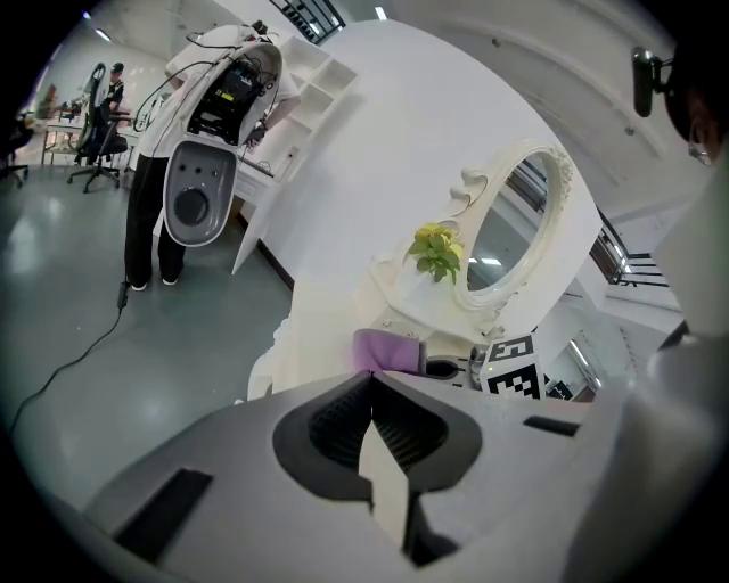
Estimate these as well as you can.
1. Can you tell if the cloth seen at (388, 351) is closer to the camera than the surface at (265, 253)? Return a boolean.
true
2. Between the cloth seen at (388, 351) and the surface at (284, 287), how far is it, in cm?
149.9
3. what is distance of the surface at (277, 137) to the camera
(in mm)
1335
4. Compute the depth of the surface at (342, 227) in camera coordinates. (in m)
1.326
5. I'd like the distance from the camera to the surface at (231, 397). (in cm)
64.2
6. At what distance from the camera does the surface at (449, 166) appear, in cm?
101.6
